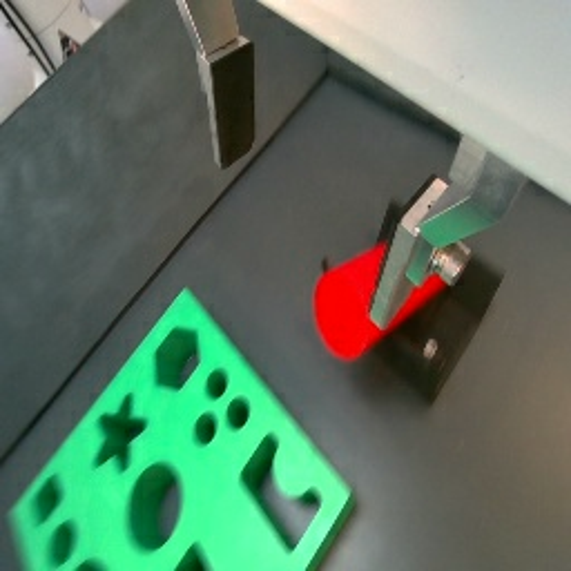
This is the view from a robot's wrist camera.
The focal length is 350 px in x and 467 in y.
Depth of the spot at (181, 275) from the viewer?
454 mm
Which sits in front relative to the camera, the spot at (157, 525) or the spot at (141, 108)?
the spot at (157, 525)
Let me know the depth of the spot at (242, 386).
319 mm
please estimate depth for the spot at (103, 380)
424 mm
